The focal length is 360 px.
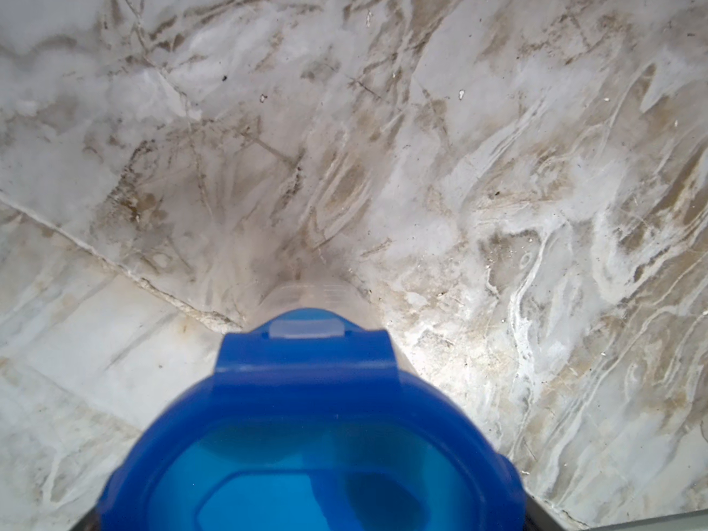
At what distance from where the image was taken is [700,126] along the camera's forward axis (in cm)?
21.6

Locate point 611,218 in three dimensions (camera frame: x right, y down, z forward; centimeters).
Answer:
(14.1, -2.3, 21.9)

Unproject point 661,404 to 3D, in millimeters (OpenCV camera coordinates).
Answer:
(188, 81, 240)

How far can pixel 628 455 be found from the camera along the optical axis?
0.243 m

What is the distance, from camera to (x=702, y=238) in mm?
226

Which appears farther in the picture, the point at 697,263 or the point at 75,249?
the point at 697,263

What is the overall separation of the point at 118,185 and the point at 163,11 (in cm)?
8.4

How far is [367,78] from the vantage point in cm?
19.5

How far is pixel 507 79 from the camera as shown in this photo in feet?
0.665

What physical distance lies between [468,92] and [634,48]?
84 millimetres

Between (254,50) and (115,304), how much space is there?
5.93 inches

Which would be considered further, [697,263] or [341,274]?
[697,263]

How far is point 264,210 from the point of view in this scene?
198 mm

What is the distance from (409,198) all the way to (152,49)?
151 mm

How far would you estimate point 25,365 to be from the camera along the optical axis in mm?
195

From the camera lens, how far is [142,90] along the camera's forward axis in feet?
0.602

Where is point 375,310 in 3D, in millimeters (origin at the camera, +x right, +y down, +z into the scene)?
(11, 25, 213)

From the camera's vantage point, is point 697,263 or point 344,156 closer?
point 344,156

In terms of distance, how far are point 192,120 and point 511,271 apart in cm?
19.1

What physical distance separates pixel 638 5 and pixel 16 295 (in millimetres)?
360

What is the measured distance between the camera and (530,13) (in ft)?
0.654
